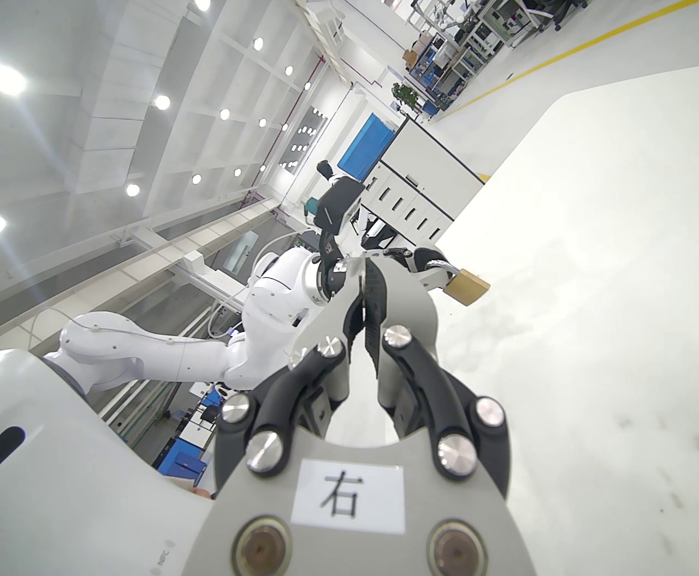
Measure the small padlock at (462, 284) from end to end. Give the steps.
Actual size ≈ 3.6 cm
Edge pixels: (452, 278), (480, 296)
Size in pixels = √((480 - 452)² + (296 - 278)²) = 33 px
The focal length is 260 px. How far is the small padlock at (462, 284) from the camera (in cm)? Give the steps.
Distance = focal length × actual size / size in pixels = 260 × 3.6 / 33 = 28.4 cm
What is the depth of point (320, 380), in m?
0.090
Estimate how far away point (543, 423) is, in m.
0.200
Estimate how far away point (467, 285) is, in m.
0.272
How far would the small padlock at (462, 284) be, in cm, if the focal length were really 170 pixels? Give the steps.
Distance = focal length × actual size / size in pixels = 170 × 3.6 / 33 = 18.5 cm
